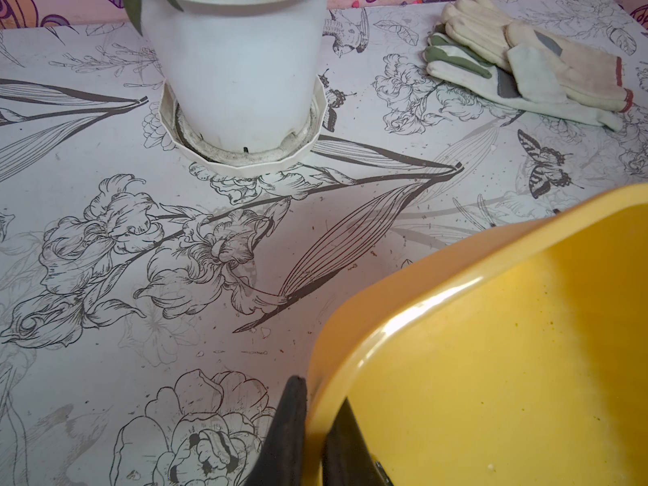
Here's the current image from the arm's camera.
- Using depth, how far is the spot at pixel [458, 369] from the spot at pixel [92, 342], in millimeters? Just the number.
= 239
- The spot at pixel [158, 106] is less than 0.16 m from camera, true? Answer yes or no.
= no
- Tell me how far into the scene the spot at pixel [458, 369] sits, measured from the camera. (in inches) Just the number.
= 5.4
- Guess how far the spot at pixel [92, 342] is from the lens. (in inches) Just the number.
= 7.6
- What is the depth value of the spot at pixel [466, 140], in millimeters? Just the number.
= 314
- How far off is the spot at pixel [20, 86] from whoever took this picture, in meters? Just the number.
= 0.275
